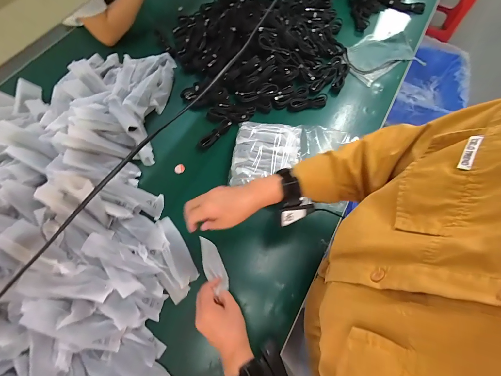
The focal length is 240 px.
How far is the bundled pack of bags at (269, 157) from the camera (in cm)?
60.0
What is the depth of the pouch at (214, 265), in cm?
48.8
